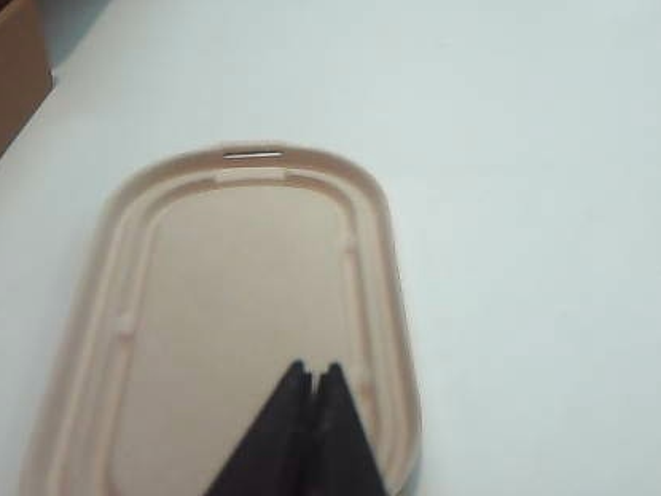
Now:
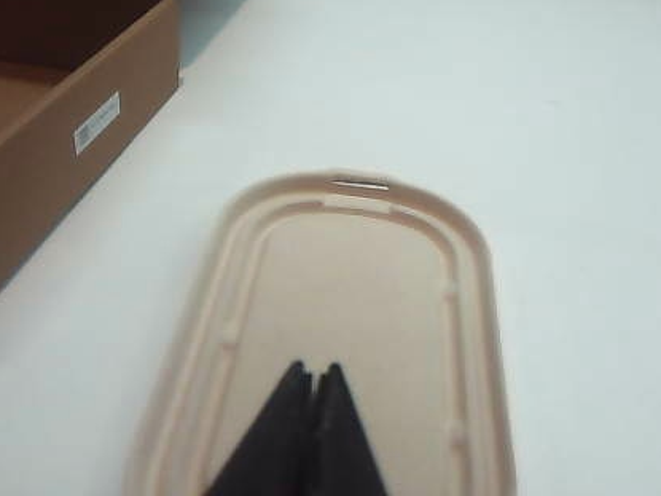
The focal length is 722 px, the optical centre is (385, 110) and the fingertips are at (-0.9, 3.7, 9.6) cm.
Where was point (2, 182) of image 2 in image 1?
out of view
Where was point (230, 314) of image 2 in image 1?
[124, 306]
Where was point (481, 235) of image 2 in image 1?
[378, 184]
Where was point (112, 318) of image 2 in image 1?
out of view
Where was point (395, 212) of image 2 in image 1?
[291, 176]
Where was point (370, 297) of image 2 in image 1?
[270, 264]
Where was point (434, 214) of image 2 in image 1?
[329, 172]
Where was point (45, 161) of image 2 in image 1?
out of view
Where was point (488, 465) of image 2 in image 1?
[396, 403]
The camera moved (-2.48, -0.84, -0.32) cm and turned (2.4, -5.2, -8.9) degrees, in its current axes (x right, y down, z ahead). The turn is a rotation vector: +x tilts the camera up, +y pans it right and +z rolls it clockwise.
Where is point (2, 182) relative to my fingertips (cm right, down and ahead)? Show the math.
In image 1: out of view, so can't triangulate
Depth ≈ 28.6 cm
Right of the camera ≈ -15.0 cm
Down from the camera ≈ 2.8 cm
Offset = (right, down, depth) - fingertips = (-15.0, 2.8, 28.6) - (-0.9, 3.7, 9.6) = (-14.1, -0.9, 19.0) cm
Is that point where the fingertips would close? no
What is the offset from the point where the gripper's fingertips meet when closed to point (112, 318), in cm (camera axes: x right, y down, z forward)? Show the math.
In image 1: out of view, so can't triangulate
Depth ≈ 29.4 cm
Right of the camera = (x - centre x) · depth / focal length = (112 - 385) · 29.4 / 722 = -11.1 cm
Down from the camera = (y - centre y) · depth / focal length = (318 - 110) · 29.4 / 722 = 8.5 cm
Offset = (right, down, depth) - fingertips = (-11.1, 8.5, 29.4) - (-0.9, 3.7, 9.6) = (-10.2, 4.8, 19.8) cm
Is that point where the fingertips would close? no
